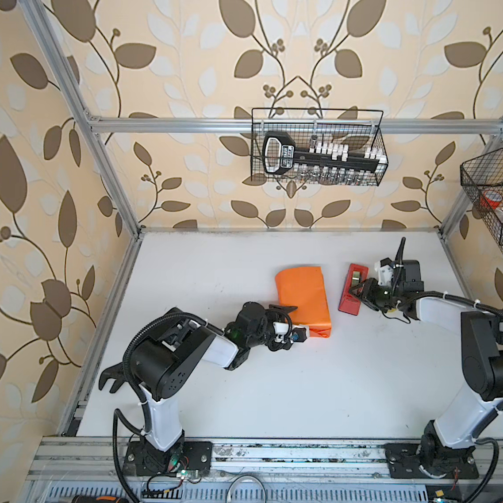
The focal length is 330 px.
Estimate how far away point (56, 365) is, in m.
0.841
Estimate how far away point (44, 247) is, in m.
0.777
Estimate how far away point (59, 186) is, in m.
0.842
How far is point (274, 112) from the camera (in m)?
0.917
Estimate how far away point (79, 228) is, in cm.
93.9
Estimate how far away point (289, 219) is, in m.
1.234
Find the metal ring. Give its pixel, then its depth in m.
(229, 488), 0.678 m
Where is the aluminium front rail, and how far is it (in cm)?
(52, 460), 76.8 cm
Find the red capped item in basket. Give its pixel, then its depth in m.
(489, 197), 0.893 m
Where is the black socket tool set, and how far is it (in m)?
(281, 155), 0.858 m
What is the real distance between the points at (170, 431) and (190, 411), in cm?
23.7
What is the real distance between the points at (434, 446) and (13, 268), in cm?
95.2
